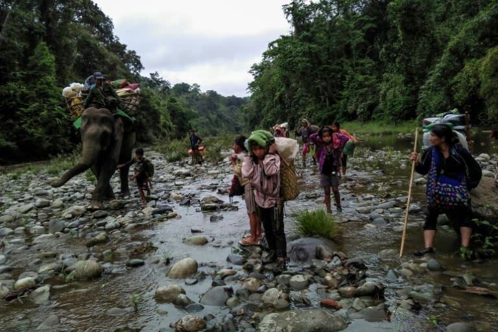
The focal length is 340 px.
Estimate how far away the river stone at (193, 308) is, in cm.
319.5
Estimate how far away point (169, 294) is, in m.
3.432
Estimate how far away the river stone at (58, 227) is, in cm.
624.2
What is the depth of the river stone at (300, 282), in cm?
349.8
